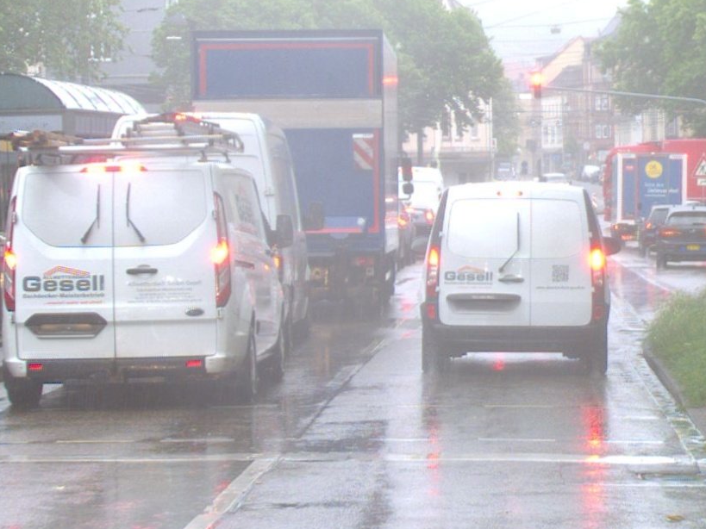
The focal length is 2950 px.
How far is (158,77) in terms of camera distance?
39.8m

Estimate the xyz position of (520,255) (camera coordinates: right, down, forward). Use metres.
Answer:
(1.52, -0.08, 26.85)

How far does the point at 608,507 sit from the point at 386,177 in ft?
42.8

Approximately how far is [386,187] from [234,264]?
53.7ft

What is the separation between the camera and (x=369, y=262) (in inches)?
1547

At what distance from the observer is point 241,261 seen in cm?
2300

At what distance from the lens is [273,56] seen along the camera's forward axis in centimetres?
3943

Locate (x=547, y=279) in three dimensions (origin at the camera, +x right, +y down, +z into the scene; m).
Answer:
(1.77, 0.13, 26.82)

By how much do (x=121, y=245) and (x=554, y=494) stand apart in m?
5.74

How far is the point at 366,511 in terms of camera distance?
129ft

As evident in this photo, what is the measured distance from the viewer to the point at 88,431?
2292 centimetres

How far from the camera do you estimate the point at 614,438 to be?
2680 centimetres

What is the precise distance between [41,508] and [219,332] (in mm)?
1936

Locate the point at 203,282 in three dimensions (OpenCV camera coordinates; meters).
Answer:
(-1.15, 0.14, 22.92)

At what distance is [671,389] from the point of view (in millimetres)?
26672

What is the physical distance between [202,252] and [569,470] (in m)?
5.37

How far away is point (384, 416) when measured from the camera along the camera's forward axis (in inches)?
1549

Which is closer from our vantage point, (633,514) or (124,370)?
(124,370)

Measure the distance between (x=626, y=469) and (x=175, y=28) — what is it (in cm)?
1437

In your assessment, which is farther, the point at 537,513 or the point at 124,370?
the point at 537,513
